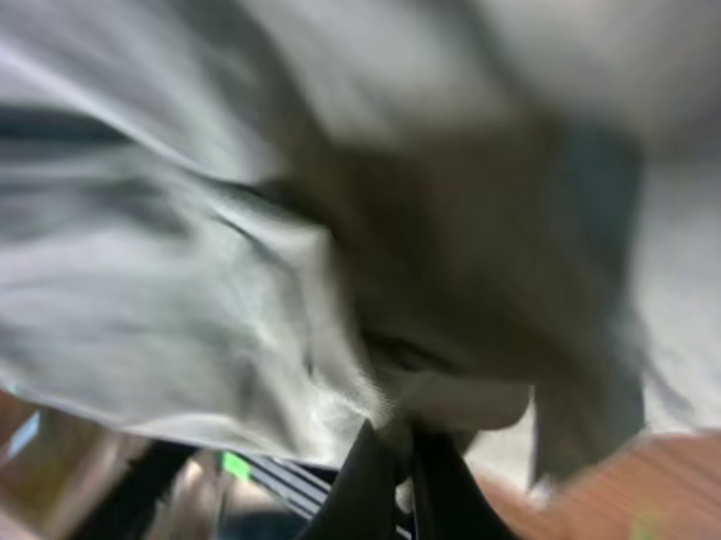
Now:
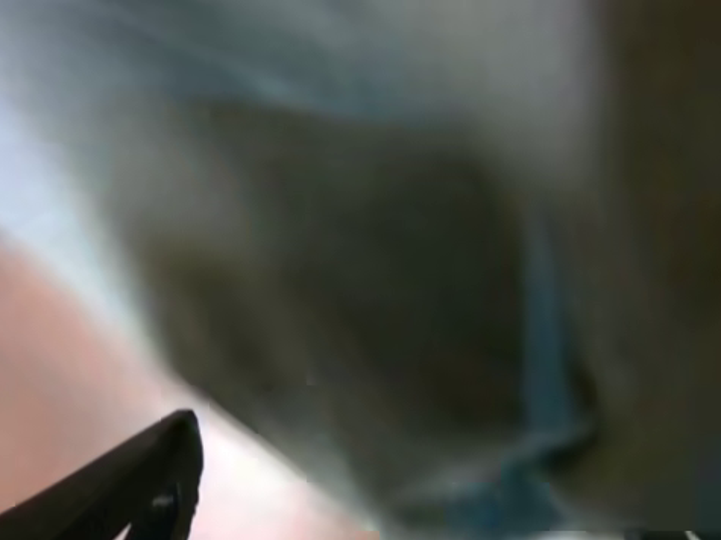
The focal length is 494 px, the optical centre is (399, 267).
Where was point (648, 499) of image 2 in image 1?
on the gripper
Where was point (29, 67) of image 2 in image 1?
out of view
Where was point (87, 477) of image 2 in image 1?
on the gripper
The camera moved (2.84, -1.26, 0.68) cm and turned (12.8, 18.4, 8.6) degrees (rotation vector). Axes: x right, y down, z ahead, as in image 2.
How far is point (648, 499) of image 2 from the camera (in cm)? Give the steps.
Match in image 1: it moves with the camera, so can't triangulate
Depth by eye: about 8.2 cm
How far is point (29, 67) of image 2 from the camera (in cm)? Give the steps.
Match in image 1: out of view, so can't triangulate
Depth by eye: about 9.9 cm
